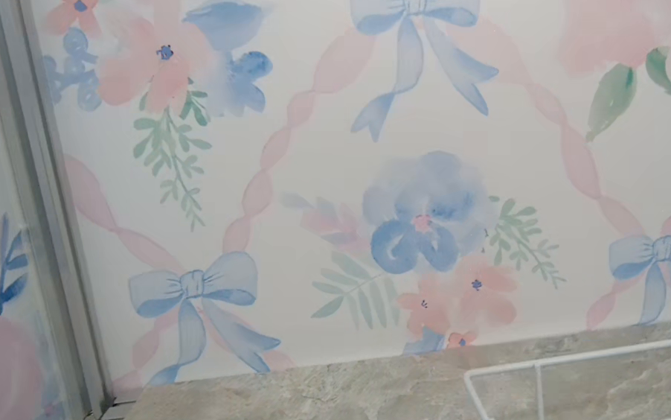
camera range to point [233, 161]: 0.570 meters
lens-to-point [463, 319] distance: 0.592 meters
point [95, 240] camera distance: 0.591 meters
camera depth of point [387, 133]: 0.559 meters
